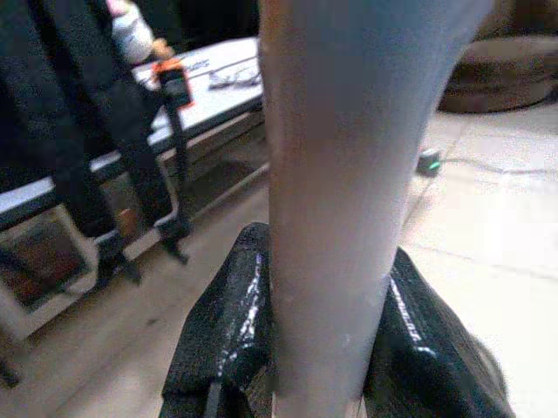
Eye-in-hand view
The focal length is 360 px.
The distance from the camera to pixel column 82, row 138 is 41 cm.
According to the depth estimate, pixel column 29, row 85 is 35 cm from the camera.
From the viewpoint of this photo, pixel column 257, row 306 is 6 cm away.
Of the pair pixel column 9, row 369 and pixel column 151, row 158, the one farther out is pixel column 9, row 369.
